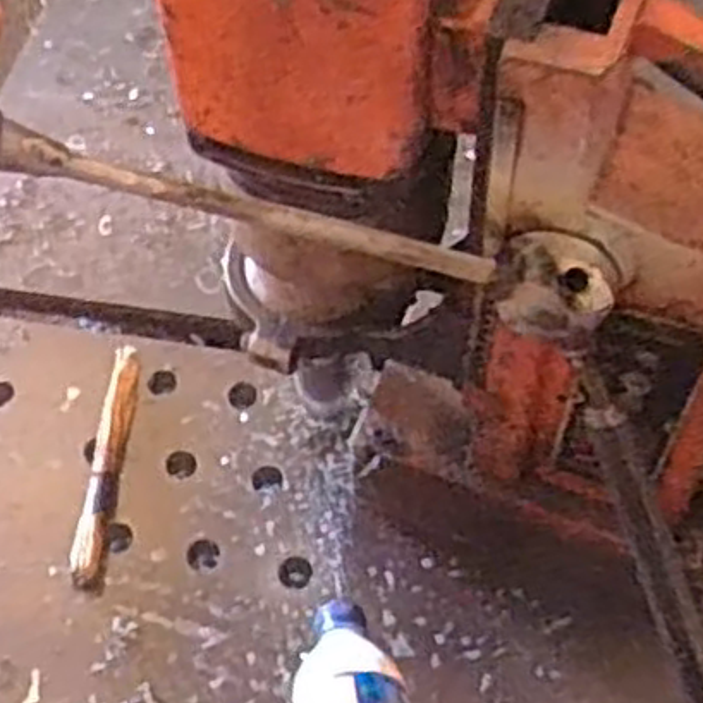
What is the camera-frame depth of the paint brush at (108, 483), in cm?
88.8
